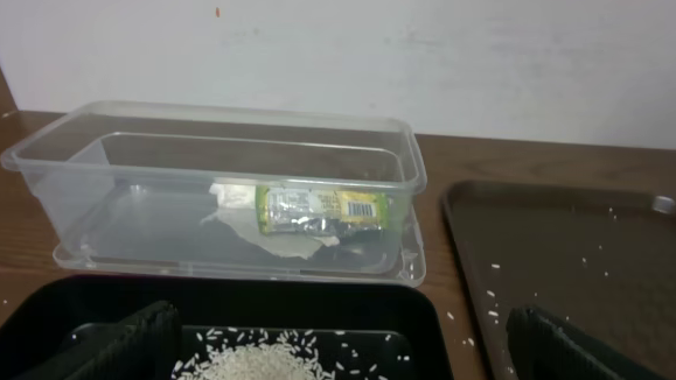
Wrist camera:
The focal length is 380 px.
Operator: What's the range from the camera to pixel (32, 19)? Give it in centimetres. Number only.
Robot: 55.6
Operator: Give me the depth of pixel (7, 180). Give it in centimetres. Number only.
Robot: 44.9
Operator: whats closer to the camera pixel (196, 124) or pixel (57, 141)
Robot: pixel (57, 141)
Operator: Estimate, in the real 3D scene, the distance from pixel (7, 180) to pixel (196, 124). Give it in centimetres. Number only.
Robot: 25.6
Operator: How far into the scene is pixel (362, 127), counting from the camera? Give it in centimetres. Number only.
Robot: 38.3
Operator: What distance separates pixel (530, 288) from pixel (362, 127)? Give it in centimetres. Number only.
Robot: 21.5
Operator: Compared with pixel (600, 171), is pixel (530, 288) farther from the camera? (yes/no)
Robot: no
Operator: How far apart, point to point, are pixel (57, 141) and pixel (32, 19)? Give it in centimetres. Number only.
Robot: 36.2
